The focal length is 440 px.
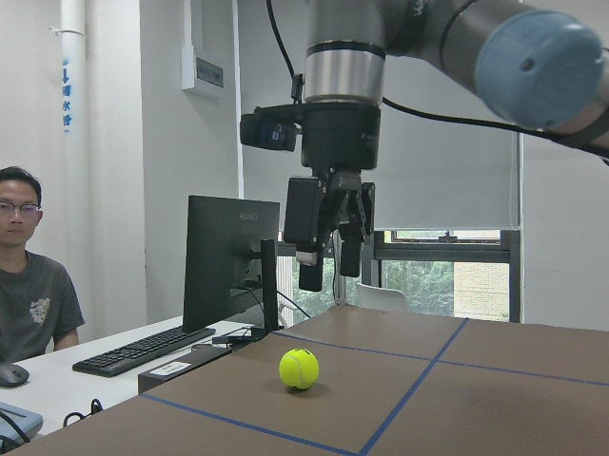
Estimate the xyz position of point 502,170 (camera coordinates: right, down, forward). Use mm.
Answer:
(1043, -312, 2322)

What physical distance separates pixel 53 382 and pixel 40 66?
6.559 ft

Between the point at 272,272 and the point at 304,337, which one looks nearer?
the point at 304,337

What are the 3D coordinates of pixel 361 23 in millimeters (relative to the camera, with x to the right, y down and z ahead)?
(49, -180, 384)

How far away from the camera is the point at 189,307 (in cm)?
100.3

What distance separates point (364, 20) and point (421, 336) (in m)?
0.83

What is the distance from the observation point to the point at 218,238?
1103 mm

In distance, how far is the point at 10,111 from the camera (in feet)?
7.44

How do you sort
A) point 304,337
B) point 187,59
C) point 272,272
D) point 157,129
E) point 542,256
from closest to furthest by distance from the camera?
point 304,337 → point 272,272 → point 542,256 → point 157,129 → point 187,59

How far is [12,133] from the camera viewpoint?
2274mm

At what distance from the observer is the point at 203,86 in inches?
103.51

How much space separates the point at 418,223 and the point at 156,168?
1.47 m

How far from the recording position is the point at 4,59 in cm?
224.0

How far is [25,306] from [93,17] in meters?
1.68

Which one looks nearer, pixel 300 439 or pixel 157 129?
pixel 300 439

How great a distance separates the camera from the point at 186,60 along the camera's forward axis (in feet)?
8.33

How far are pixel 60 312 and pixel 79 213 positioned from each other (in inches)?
34.83

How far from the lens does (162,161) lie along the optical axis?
238.0 cm

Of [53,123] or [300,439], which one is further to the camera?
[53,123]

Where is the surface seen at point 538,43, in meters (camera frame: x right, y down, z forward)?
(0.172, -0.137, 0.323)

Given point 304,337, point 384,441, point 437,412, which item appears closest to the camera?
point 384,441

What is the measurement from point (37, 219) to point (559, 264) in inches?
88.78

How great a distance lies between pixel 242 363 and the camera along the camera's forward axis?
2.922 ft
